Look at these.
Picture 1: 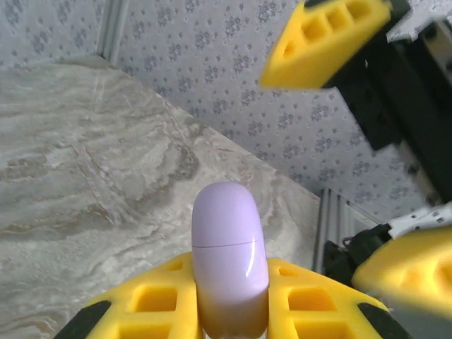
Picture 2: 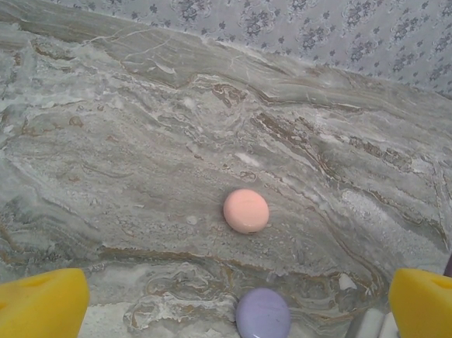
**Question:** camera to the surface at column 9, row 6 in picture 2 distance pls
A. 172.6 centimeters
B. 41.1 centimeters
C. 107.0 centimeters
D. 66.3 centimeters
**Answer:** B.

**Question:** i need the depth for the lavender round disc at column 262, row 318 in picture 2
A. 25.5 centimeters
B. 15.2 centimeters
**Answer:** A.

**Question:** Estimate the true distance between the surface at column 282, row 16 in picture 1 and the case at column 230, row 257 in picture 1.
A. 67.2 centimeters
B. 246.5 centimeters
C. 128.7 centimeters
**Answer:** A.

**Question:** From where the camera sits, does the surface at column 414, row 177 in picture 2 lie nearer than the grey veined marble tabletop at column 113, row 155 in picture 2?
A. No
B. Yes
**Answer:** A.

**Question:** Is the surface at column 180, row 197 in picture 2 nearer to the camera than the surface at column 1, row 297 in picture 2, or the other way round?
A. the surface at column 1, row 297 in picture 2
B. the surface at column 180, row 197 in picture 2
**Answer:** A.

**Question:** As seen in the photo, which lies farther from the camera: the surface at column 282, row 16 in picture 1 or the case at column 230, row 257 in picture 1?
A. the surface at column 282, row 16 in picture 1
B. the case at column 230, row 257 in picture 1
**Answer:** A.

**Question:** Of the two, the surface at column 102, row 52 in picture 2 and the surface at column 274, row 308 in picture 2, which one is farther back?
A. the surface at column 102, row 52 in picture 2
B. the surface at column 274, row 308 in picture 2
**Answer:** A.

